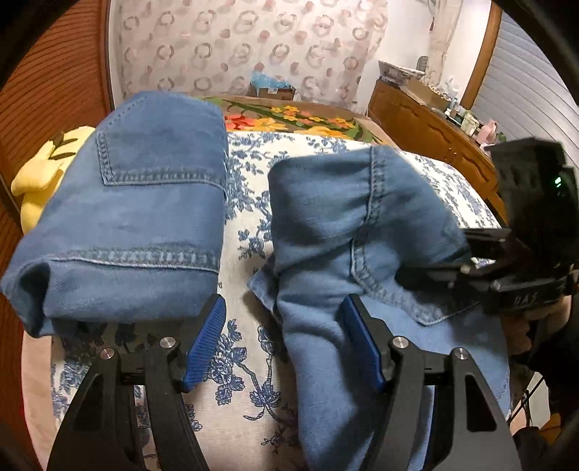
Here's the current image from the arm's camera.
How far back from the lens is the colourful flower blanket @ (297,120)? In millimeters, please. Its depth is about 970 millimeters.
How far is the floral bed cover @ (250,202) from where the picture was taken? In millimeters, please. The floral bed cover @ (250,202) sits about 197 millimeters away.
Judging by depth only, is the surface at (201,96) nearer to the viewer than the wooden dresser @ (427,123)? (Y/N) N
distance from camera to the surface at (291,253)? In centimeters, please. I'd estimate 12.3 centimeters.
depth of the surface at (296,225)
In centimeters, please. Its depth is about 12.0 centimeters.
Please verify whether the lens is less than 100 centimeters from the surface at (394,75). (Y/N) N
